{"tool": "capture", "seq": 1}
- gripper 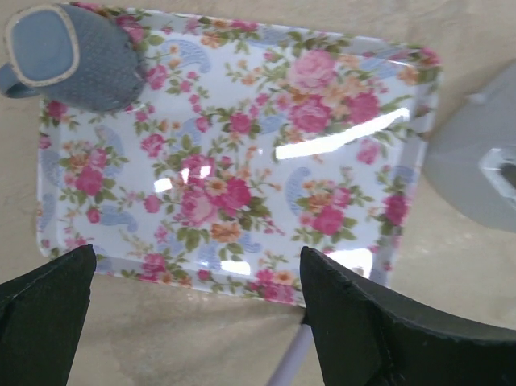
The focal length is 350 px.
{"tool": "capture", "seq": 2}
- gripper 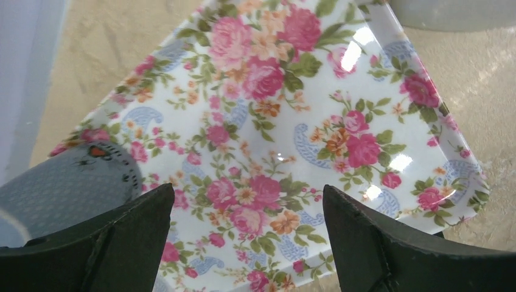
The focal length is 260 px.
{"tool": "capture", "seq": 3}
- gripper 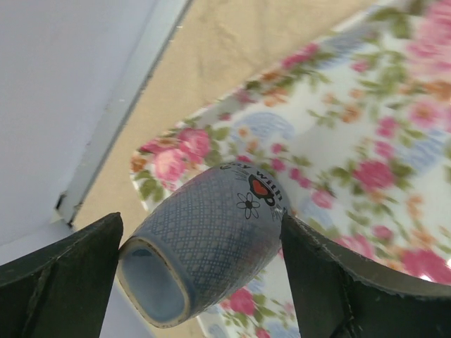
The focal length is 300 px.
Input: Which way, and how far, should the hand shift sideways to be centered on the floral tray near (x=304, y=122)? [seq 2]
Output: Looks like 3.8 cm to the right.
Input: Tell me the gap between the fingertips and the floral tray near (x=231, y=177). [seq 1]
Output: Approximately 14.2 cm.
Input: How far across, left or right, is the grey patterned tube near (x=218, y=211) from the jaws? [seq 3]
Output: About 0.8 cm to the right, I think.
